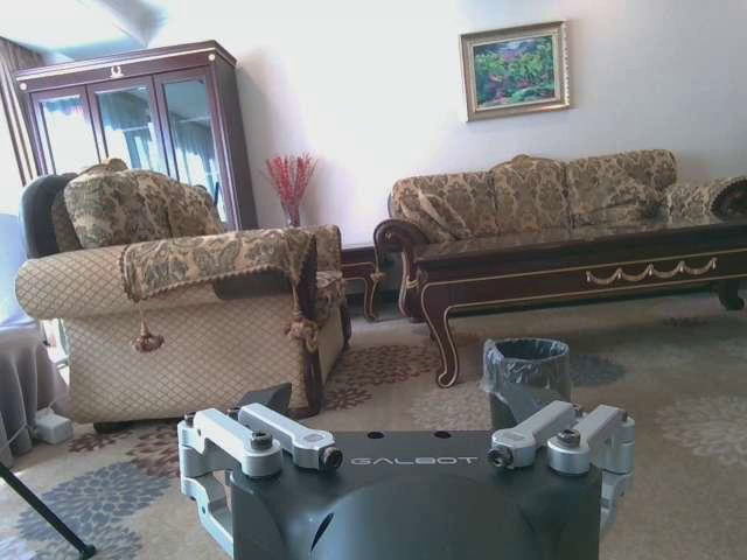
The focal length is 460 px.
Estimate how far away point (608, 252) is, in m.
1.651
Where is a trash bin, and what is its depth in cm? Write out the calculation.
Pixel: (525, 370)
Edges: (481, 385), (571, 380)
Apparent size = sqrt((571 - 481)**2 + (385 - 380)**2) = 90 px
Physical size ~ 23.1 cm
Distance = focal length * physical size / apparent size = 460 * 23.1 / 90 = 118.1 cm
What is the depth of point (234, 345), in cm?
158.7
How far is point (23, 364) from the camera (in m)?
1.636
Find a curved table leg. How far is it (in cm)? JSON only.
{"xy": [730, 298], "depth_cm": 233.8}
